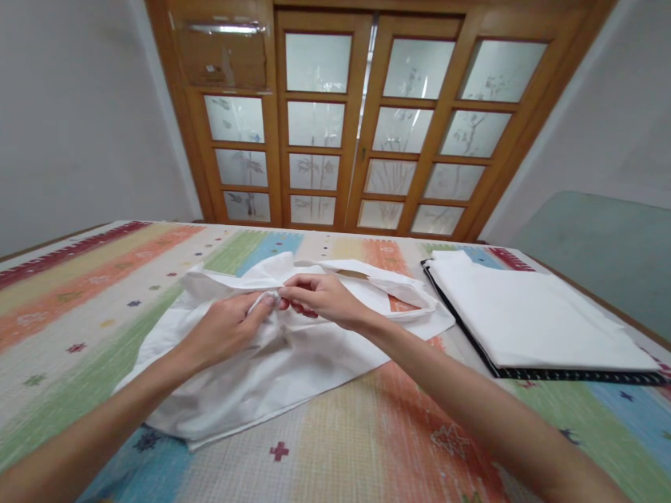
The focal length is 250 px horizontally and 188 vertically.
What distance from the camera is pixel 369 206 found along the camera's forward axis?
7.544 ft

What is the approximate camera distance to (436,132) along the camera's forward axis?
1838mm

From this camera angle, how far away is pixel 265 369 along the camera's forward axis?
31.3cm

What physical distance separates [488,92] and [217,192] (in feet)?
7.164

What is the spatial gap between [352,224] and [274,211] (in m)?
0.763

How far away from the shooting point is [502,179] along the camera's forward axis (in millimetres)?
2036

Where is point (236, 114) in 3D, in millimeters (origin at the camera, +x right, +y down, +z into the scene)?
(-712, -1294, 1777)

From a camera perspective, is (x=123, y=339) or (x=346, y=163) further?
(x=346, y=163)

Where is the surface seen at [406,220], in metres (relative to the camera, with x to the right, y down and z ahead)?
(0.657, -0.381, 2.351)

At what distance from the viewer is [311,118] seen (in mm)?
1784

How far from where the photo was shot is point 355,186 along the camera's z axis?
215.3 centimetres

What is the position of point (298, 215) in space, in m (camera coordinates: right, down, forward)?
(-0.352, -0.461, 2.369)

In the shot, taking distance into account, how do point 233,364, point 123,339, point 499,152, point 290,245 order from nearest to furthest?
point 233,364 < point 123,339 < point 290,245 < point 499,152

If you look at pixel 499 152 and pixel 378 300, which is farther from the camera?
pixel 499 152

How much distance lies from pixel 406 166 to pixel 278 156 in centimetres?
102.4

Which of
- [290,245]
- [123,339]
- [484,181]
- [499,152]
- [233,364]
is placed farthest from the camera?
[484,181]

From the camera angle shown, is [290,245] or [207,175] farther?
[207,175]

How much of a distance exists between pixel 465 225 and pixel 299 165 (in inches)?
65.85

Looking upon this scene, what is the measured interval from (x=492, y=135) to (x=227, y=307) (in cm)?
231.4

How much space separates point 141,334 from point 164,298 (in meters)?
0.109

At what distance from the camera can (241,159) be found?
2008 millimetres

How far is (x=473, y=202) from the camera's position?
7.083 ft

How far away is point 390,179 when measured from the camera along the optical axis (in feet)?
6.904
